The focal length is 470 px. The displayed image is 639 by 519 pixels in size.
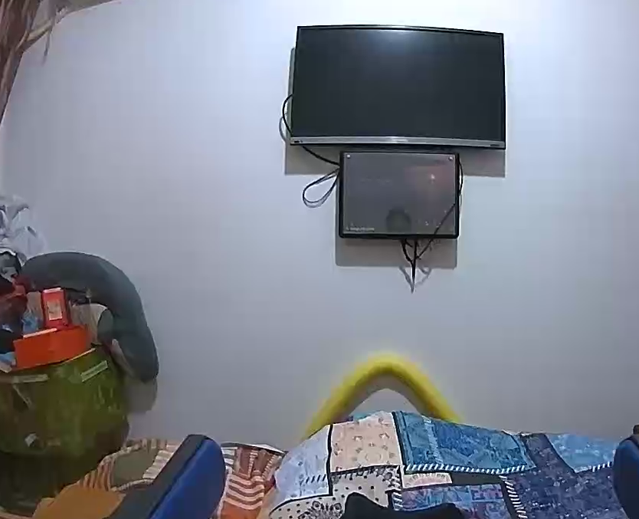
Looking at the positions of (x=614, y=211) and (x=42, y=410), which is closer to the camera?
(x=42, y=410)

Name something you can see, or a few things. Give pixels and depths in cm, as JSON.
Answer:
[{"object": "green bin", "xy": [42, 418], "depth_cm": 124.5}, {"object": "yellow arch", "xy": [390, 368], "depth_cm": 158.1}]

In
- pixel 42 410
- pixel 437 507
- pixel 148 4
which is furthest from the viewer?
pixel 148 4

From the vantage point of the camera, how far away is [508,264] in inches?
61.10

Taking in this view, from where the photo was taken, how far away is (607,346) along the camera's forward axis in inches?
60.20

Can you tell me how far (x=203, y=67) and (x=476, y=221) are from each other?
115.0 cm

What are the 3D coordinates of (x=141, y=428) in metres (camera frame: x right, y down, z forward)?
(-0.739, 0.642, 1.707)

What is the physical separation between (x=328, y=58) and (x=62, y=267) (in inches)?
44.88

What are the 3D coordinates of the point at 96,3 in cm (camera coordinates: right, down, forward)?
(-101.9, -110.6, 166.6)

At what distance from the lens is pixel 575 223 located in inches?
59.80

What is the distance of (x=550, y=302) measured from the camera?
1.543 metres

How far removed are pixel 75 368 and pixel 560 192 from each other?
175.5cm

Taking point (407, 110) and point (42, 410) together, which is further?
point (407, 110)

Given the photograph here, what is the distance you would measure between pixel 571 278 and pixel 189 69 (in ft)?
5.298

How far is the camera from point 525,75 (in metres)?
1.510

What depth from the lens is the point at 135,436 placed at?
1713 mm

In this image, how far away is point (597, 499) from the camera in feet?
1.917

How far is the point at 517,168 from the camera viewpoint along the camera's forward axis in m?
1.532
